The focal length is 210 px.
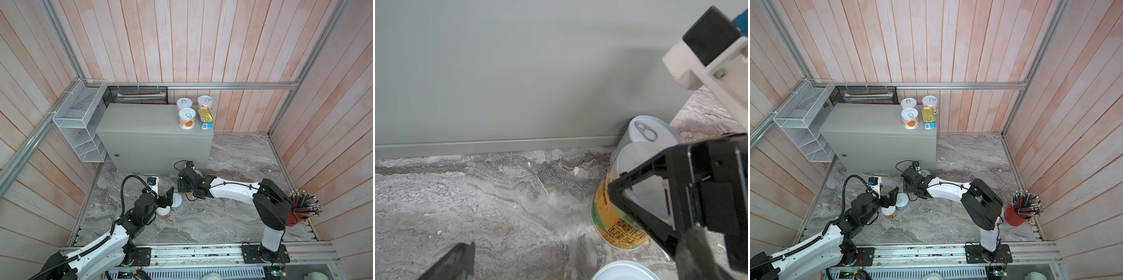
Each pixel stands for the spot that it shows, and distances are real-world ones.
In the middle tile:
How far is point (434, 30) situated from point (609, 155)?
0.244 metres

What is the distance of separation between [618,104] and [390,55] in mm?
221

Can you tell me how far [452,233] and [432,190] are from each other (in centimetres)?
5.0

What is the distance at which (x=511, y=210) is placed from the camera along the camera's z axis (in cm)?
23.3

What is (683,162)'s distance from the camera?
4.43 inches

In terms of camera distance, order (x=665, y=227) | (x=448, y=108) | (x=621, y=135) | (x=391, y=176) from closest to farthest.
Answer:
(x=665, y=227), (x=448, y=108), (x=391, y=176), (x=621, y=135)

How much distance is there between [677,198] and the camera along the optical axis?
11.7cm

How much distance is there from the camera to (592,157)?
0.983 ft

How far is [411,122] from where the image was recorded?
21.4cm

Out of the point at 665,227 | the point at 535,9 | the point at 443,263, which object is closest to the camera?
the point at 443,263

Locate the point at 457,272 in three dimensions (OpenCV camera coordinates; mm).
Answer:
(-42, 50, 89)

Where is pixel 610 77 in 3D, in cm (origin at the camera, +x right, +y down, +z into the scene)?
(5.4, -6.3, 22.2)

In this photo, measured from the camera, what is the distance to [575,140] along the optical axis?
29.1 centimetres

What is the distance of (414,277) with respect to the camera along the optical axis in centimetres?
18.5

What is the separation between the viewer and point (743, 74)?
13.0 centimetres

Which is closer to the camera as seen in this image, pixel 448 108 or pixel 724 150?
pixel 724 150

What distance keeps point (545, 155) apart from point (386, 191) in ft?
0.551

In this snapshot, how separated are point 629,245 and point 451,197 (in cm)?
19.3

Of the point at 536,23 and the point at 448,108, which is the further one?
the point at 448,108

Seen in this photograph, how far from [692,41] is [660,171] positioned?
8.8 centimetres

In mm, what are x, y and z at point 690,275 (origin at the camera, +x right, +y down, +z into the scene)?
(49, 48, 78)

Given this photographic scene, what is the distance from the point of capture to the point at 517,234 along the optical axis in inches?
8.65

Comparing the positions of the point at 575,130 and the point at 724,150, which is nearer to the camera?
the point at 724,150
